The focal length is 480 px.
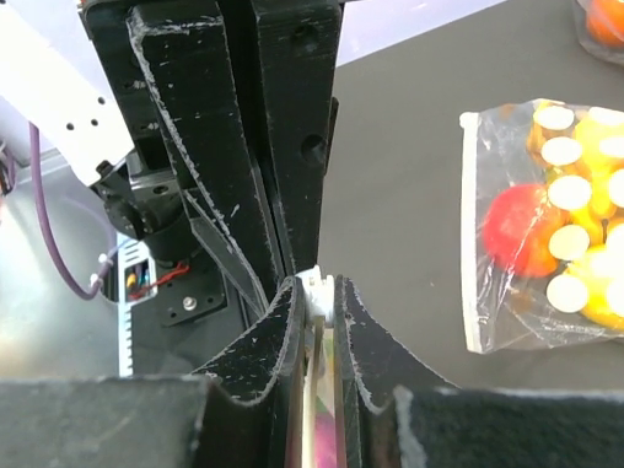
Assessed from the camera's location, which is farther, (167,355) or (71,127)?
(167,355)

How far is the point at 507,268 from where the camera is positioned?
376mm

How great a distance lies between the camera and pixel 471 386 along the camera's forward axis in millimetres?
383

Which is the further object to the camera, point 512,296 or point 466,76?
point 466,76

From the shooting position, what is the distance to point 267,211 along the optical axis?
0.150 metres

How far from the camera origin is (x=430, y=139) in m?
0.568

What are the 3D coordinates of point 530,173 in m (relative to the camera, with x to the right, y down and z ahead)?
(0.185, -0.051, 0.398)

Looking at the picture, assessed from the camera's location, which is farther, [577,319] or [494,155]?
[494,155]

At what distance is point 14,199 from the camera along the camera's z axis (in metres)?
0.708

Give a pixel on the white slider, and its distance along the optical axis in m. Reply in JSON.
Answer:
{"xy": [324, 284], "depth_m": 0.135}

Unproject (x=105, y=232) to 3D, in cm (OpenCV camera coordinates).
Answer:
(-25.8, -0.2, 61.3)

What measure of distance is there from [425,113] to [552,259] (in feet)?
0.954

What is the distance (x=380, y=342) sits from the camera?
0.309ft

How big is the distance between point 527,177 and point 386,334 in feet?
1.152

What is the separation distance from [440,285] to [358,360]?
14.93 inches

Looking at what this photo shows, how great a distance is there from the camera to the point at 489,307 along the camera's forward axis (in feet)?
1.224

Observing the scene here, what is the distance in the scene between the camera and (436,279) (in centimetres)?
45.2

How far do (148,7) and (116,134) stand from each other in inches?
13.46
